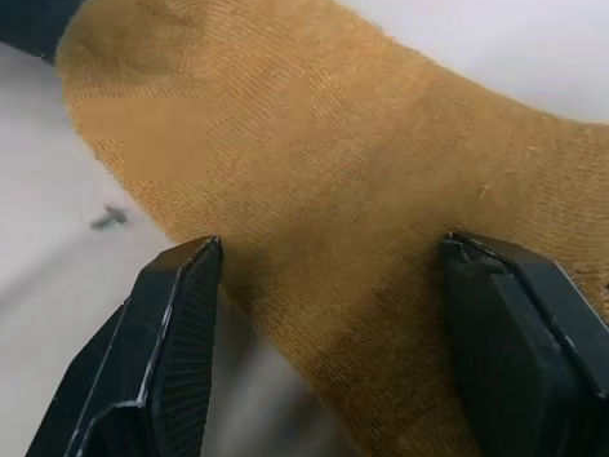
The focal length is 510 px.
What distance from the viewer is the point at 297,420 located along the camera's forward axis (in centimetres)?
8.8

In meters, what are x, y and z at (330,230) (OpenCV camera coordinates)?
(0.005, 0.000, 0.103)

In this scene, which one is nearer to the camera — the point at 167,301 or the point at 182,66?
the point at 167,301

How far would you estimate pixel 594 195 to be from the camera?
0.325 feet

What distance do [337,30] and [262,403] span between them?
89mm

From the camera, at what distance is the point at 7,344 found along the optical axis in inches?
3.93

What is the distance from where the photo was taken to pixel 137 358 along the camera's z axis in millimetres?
64

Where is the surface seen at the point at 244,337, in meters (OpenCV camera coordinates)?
(-0.011, 0.020, 0.096)

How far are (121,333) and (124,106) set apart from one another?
0.08 m

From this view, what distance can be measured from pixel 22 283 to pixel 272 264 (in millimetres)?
55

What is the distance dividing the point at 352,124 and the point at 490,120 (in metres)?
0.03

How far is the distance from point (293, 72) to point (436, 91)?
0.03 metres

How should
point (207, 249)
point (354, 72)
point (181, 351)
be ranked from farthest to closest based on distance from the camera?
point (354, 72) → point (207, 249) → point (181, 351)

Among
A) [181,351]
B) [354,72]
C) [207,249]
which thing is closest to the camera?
[181,351]

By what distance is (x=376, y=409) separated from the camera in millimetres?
87

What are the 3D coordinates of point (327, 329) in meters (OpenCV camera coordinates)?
(0.004, 0.018, 0.093)

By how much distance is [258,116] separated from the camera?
0.12 meters

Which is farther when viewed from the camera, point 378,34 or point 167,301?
point 378,34

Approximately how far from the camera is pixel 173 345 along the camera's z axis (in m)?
0.07

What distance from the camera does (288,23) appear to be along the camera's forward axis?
4.85 inches

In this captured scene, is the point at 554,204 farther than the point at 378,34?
No

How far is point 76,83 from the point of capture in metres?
0.13

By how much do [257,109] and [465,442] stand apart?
7.9cm
